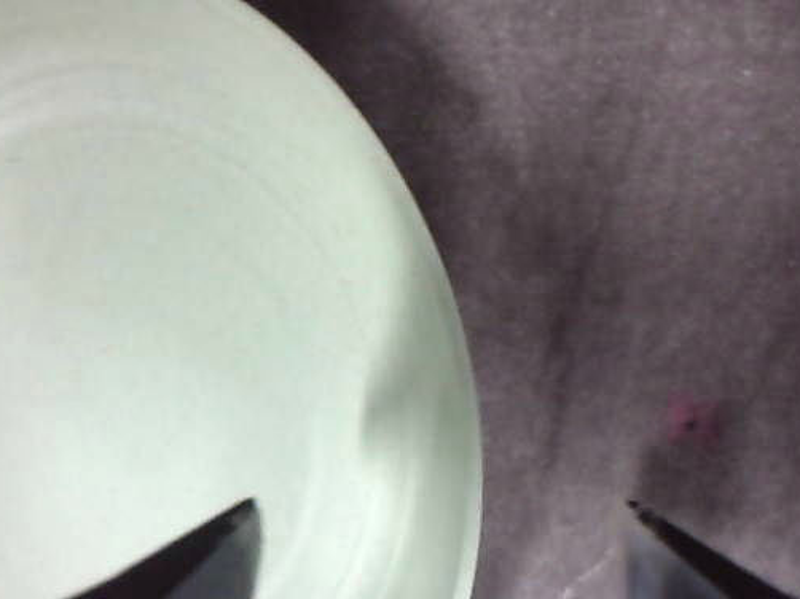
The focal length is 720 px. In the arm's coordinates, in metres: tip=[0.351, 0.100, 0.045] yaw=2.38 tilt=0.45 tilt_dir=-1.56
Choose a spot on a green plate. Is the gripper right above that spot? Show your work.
Green plate: at (134, 319)
Going straight down, the gripper lands at: (504, 508)
Offset right in the picture ≈ -0.092 m
Offset up in the picture ≈ 0.041 m
Picture right, in the arm's axes = (cos(yaw), sin(yaw)) = (cos(2.38), sin(2.38)) = (-0.724, 0.690)
Picture up, in the arm's axes = (-sin(yaw), cos(yaw)) = (-0.690, -0.724)
Move = offset right × picture right + offset up × picture up = -0.092 × (-0.724, 0.690) + 0.041 × (-0.690, -0.724) = (0.038, -0.093) m
New position = tip + move = (0.351, 0.100) + (0.038, -0.093) = (0.389, 0.007) m
Length of the move = √(0.038² + (-0.093)²) = 0.100 m
Lined up (within 0.02 m)? 0.100 ≥ 0.02, so no
